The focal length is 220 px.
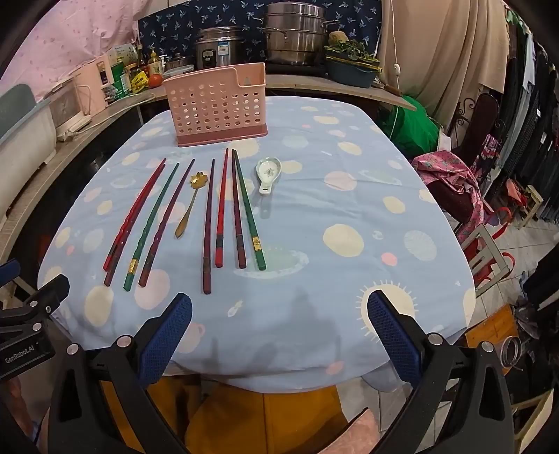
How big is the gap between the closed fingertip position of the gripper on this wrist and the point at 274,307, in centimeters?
6.8

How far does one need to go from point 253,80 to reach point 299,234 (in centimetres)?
33.0

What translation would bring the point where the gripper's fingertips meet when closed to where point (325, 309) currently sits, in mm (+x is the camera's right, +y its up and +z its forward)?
(39, -32, 59)

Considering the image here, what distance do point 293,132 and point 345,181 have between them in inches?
6.97

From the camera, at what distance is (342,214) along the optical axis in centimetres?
26.3

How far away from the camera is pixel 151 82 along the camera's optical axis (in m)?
0.716

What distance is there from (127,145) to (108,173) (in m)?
0.127

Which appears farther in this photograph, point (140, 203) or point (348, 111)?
point (348, 111)

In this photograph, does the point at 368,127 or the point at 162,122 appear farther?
the point at 162,122

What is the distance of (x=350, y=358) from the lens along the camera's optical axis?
16.8cm

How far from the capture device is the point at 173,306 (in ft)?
0.294

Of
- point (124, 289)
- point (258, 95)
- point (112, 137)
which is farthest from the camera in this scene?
point (112, 137)

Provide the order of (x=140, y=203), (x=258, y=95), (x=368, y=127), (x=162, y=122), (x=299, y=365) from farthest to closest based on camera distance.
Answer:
(x=162, y=122) > (x=368, y=127) > (x=258, y=95) > (x=140, y=203) > (x=299, y=365)

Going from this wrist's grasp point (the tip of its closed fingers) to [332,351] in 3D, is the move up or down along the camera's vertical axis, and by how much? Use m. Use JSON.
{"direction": "down", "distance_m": 0.067}

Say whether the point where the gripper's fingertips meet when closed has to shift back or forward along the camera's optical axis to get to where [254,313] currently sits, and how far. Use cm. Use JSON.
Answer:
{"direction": "forward", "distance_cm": 5.7}

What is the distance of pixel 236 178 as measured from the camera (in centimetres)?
30.6

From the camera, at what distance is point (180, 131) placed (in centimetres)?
35.9

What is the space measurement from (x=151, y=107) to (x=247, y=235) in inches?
36.04

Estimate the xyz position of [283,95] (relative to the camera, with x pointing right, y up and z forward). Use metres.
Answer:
(0.008, 0.505, 0.669)

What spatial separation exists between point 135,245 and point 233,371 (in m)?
0.191

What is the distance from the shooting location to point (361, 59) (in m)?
0.577

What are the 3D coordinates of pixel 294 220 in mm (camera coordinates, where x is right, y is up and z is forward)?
(16, 16, 256)

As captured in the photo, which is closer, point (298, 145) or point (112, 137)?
point (298, 145)

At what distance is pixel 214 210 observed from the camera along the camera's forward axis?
26.7 cm

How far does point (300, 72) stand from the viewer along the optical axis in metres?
0.742

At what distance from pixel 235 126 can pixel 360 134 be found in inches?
10.43

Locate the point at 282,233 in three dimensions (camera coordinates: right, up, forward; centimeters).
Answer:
(0.2, 0.2, 24.4)
